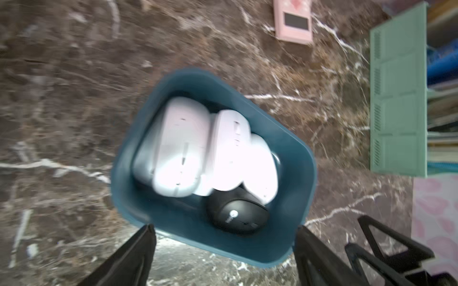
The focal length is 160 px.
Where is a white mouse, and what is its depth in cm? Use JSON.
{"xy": [182, 146], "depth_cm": 17.1}
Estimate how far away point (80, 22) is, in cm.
18.7
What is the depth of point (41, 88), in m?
0.17
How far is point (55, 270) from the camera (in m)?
0.18
